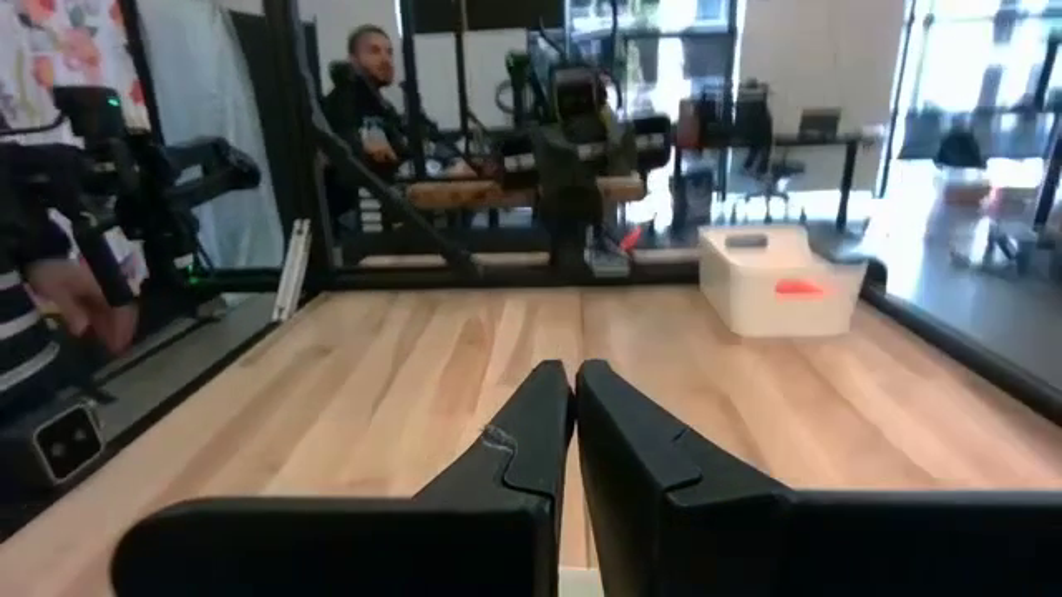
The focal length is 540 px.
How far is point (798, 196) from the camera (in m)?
4.190
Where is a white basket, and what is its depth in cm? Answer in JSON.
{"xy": [784, 292], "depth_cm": 56.5}
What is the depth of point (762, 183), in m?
4.137
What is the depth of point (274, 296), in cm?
76.7
